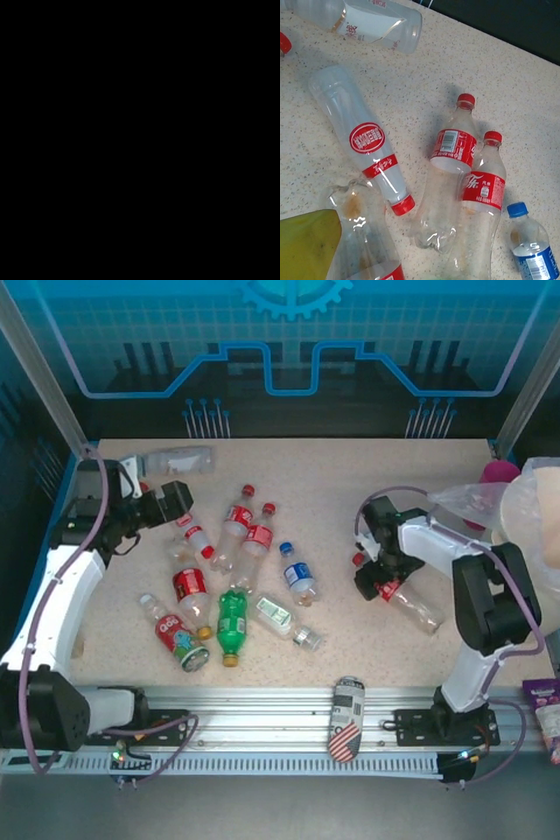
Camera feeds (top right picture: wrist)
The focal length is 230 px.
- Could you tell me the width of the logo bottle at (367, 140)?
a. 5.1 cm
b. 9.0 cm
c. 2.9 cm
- a
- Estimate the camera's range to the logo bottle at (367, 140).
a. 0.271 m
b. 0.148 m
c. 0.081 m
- a
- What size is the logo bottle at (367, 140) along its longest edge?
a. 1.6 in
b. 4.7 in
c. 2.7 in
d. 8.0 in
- d
